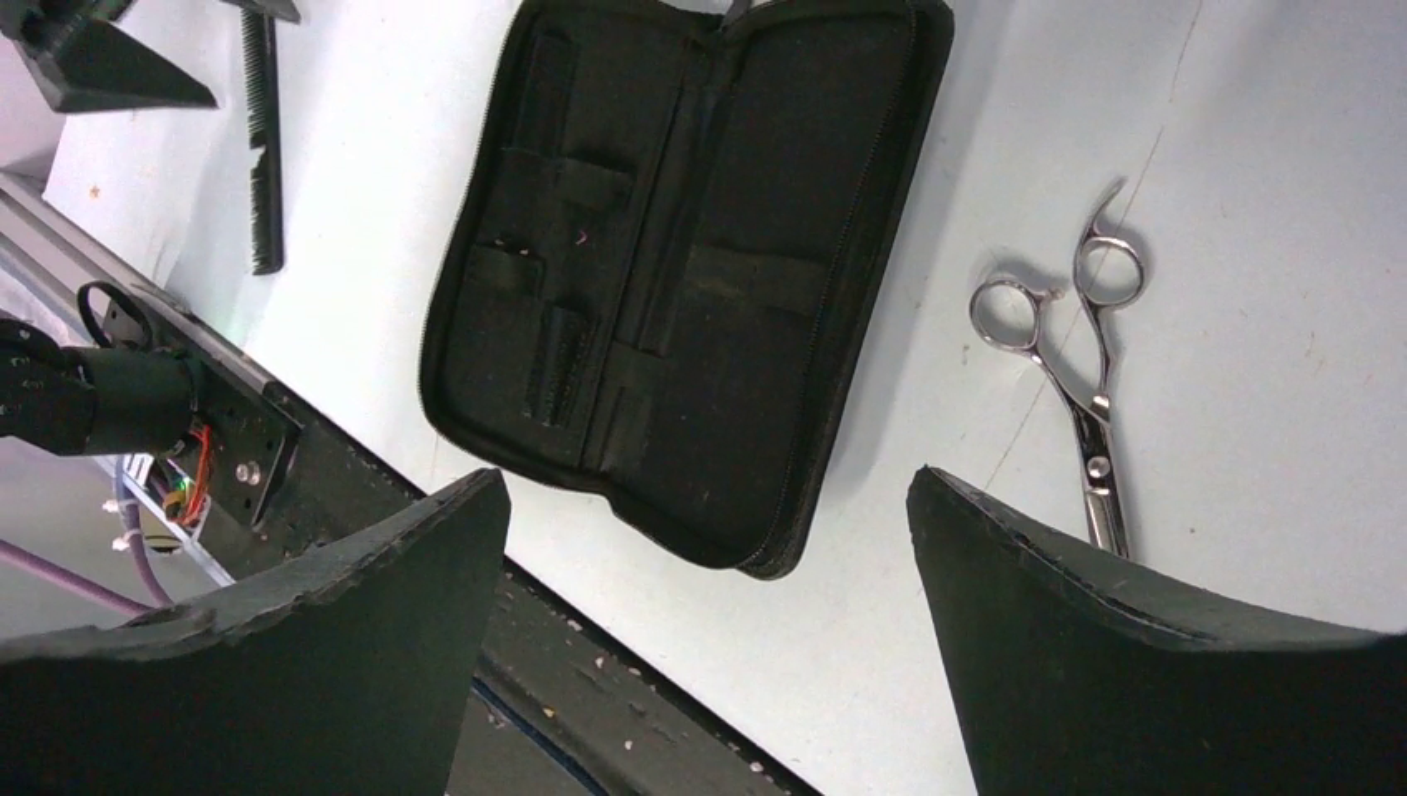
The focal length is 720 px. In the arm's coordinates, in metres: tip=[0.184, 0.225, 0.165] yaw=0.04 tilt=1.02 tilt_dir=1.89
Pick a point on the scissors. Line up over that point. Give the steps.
Scissors: pixel (1017, 340)
Going straight down, the gripper lands at: (864, 469)
Error right in the image ≈ 0.058 m
Error up in the image ≈ 0.047 m
Image right, in the arm's axes = (cos(yaw), sin(yaw)) = (cos(0.04), sin(0.04)) = (0.999, 0.040)
Image up, in the arm's axes = (-sin(yaw), cos(yaw)) = (-0.040, 0.999)
Move = error right · image right + error up · image up = 0.058 · (0.999, 0.040) + 0.047 · (-0.040, 0.999) = (0.056, 0.049) m
Target = tip + move = (0.184, 0.225) + (0.056, 0.049) = (0.240, 0.274) m
Length of the move = √(0.056² + 0.049²) = 0.074 m
Lined up before moving (within 0.02 m)? 0.074 ≥ 0.02, so no
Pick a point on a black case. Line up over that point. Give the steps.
Black case: pixel (666, 257)
Going straight down, the gripper lands at: (864, 469)
Error right in the image ≈ -0.080 m
Error up in the image ≈ 0.091 m
Image right, in the arm's axes = (cos(yaw), sin(yaw)) = (cos(0.04), sin(0.04)) = (0.999, 0.040)
Image up, in the arm's axes = (-sin(yaw), cos(yaw)) = (-0.040, 0.999)
Move = error right · image right + error up · image up = -0.080 · (0.999, 0.040) + 0.091 · (-0.040, 0.999) = (-0.084, 0.088) m
Target = tip + move = (0.184, 0.225) + (-0.084, 0.088) = (0.100, 0.313) m
Length of the move = √((-0.084)² + 0.088²) = 0.122 m
Lined up before moving (within 0.02 m)? 0.122 ≥ 0.02, so no
